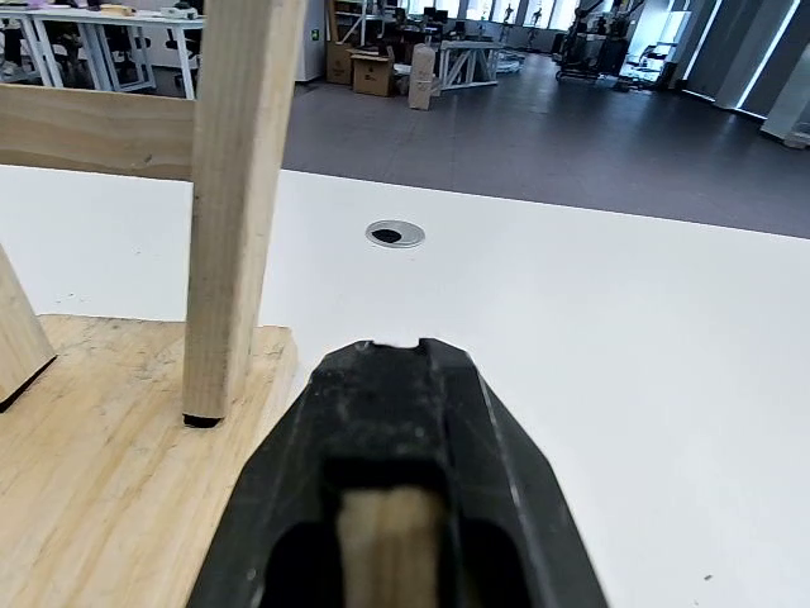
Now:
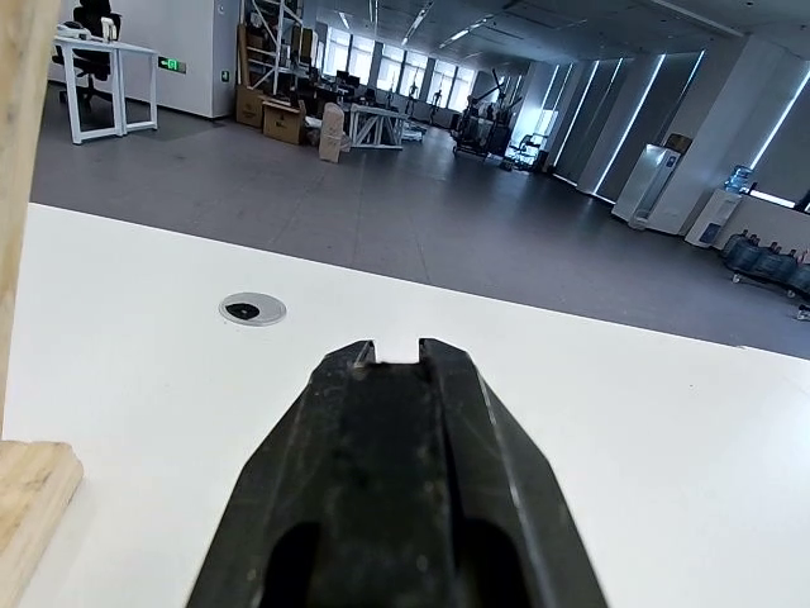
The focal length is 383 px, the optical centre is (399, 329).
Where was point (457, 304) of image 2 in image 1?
[597, 223]
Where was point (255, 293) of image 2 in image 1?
[392, 220]
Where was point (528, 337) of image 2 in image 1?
[687, 253]
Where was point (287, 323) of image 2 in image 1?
[427, 245]
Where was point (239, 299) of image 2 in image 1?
[381, 226]
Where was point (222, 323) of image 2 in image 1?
[371, 247]
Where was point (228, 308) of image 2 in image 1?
[374, 234]
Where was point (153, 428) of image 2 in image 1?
[338, 327]
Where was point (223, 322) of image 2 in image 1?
[372, 246]
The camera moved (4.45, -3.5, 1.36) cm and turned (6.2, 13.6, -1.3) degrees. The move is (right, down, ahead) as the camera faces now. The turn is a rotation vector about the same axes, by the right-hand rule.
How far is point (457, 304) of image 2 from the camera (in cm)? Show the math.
Same point in image 1: (597, 223)
Lens distortion: small
Without the rotation = (597, 223) rotated by (-6.2, -13.6, 1.3) degrees = (491, 277)
Shift in x = 491 - 457 = 34 px
Pixels from centre = 491 - 399 = 92 px
Depth = (focal length * move right - pixels from centre * move ahead) / shift = (383 * 4.45 - 92 * 1.36) / 34 = (1704.35 - 125.12) / 34 = 1579.23 / 34 = 46.4 cm
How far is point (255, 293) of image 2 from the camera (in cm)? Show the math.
Same point in image 1: (392, 220)
Lens distortion: small
Without the rotation = (392, 220) rotated by (-6.2, -13.6, 1.3) degrees = (302, 260)
Shift in x = 302 - 255 = 47 px
Pixels from centre = 302 - 399 = -97 px
Depth = (focal length * move right - pixels from centre * move ahead) / shift = (383 * 4.45 - (-97) * 1.36) / 47 = (1704.35 - (-131.92)) / 47 = 1836.27 / 47 = 39.1 cm
